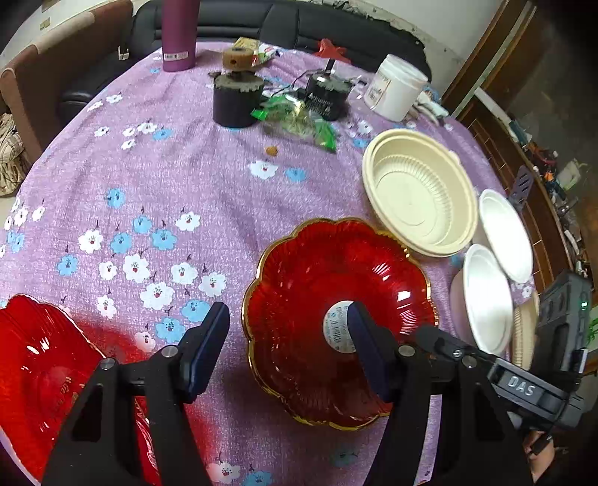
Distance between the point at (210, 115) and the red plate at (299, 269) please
Around 0.219 m.

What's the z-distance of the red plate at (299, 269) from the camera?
Around 0.174 m.

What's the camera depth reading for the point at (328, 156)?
Around 0.246 m.

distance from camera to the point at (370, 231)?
Around 0.181 m.

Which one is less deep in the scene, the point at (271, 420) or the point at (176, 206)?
The point at (271, 420).

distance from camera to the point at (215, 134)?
Around 0.228 m.

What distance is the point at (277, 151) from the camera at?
Around 0.234 m.

